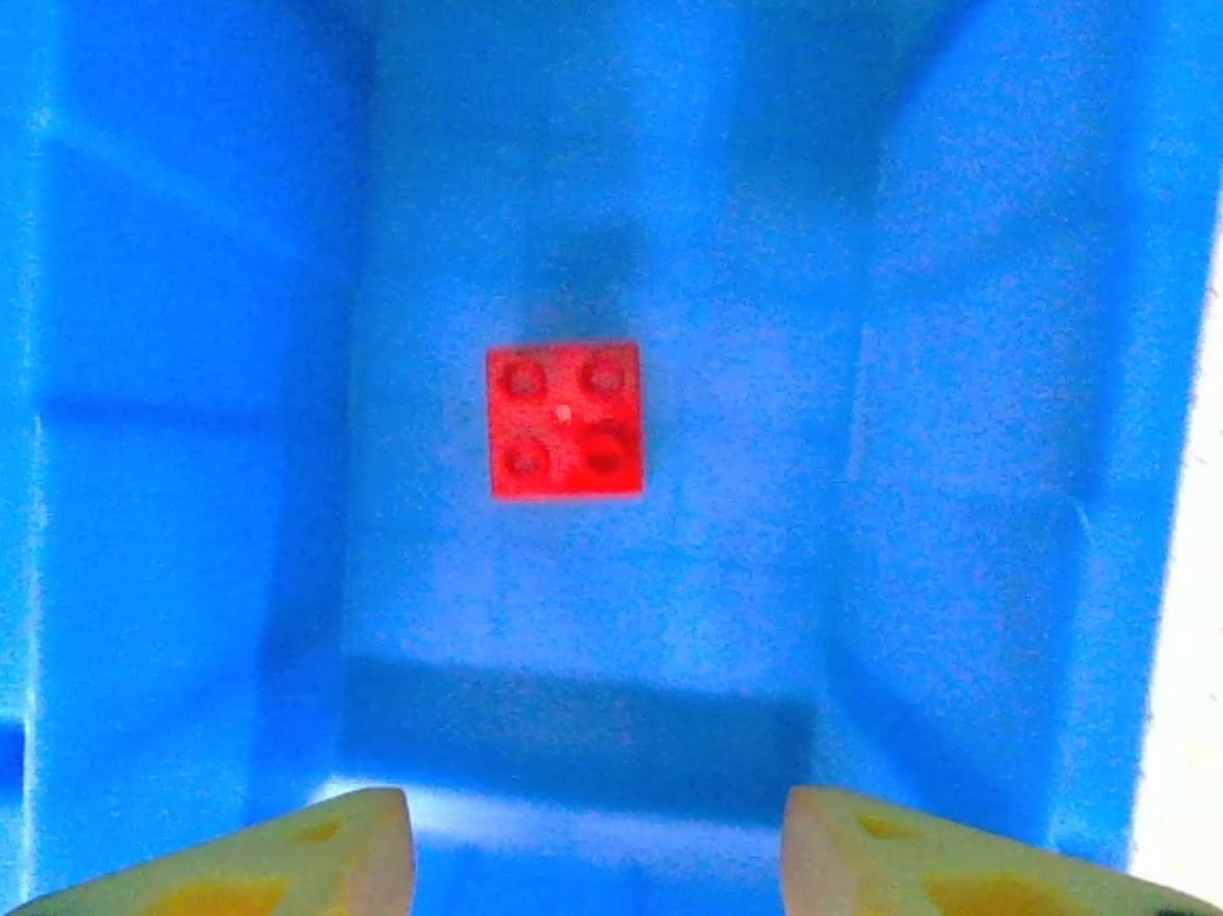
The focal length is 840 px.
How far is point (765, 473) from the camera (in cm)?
20.7
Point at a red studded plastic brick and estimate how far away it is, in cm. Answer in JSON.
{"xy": [563, 399], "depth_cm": 16.9}
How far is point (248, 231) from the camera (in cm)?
15.3
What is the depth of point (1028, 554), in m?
0.117
